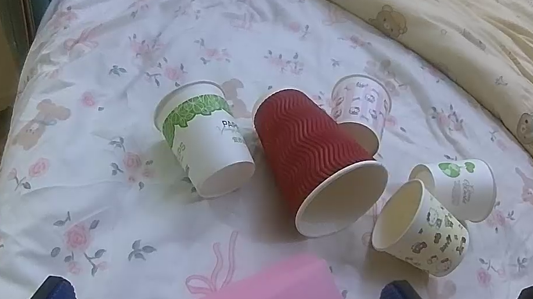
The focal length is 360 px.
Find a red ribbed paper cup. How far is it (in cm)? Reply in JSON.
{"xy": [328, 182], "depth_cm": 24.5}
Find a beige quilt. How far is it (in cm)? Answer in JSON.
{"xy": [490, 25], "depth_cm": 53.7}
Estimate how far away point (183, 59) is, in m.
0.41
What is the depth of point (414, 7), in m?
0.48
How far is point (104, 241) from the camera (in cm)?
26.4
